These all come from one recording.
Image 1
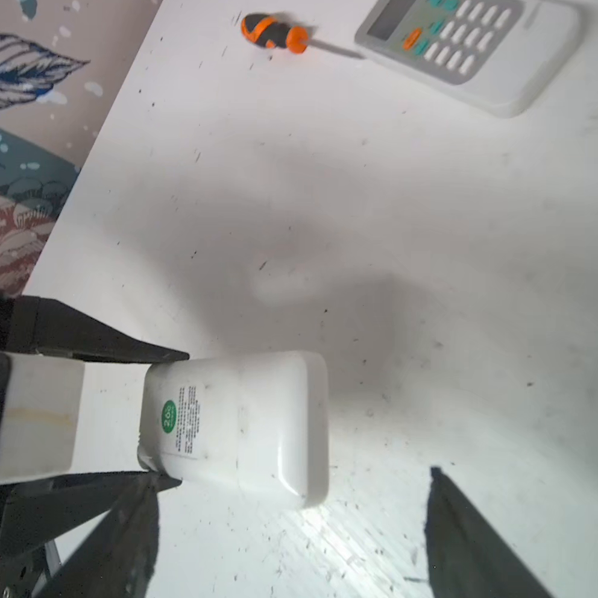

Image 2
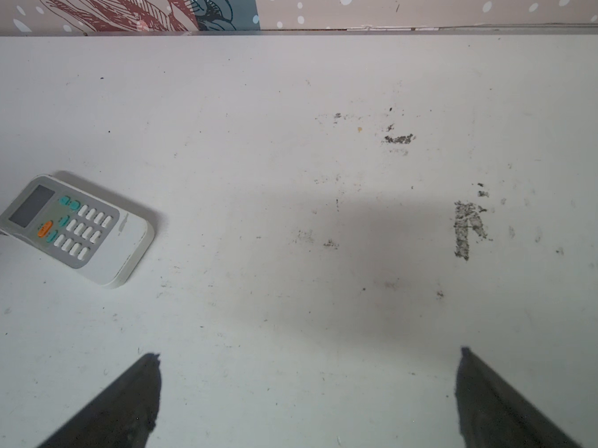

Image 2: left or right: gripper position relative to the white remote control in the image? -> right
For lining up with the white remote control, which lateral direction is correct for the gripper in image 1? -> right
